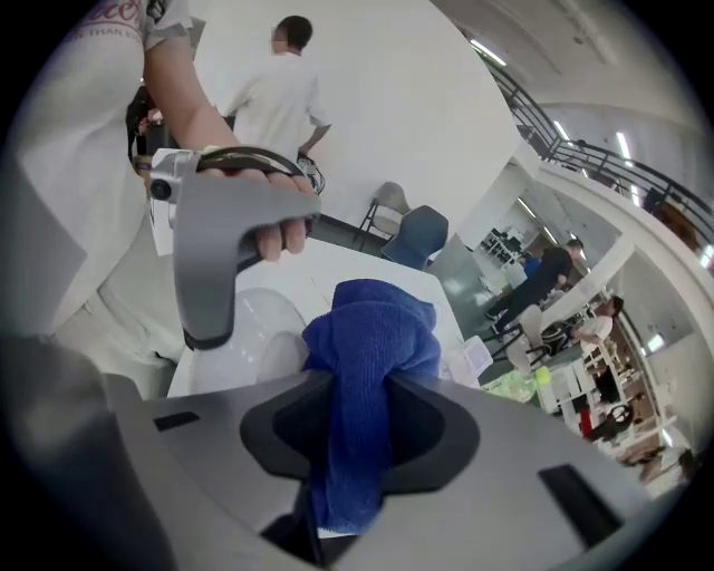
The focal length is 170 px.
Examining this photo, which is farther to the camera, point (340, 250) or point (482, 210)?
point (482, 210)

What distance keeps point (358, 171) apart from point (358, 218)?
0.548 metres

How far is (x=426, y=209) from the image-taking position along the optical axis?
4.397 ft

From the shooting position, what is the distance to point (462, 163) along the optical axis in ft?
4.596

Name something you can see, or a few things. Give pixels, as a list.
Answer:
- single blue cloth (367, 334)

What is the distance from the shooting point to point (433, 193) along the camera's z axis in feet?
5.519

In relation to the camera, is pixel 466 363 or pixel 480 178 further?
pixel 480 178

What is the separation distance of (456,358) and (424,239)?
4.051ft

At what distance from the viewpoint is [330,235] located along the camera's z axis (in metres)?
1.896

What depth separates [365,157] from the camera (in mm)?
1475

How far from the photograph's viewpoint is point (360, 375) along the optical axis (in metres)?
0.083

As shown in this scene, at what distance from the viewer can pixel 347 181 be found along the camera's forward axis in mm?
1660

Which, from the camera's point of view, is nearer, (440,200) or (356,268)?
(356,268)

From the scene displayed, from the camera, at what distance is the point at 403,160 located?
4.810ft

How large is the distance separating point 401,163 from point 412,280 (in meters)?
1.558

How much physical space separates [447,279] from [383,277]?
230.3cm

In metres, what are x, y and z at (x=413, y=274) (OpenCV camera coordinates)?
(0.198, -0.041, 0.619)

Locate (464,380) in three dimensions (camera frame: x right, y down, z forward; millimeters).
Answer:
(246, 226, 331)
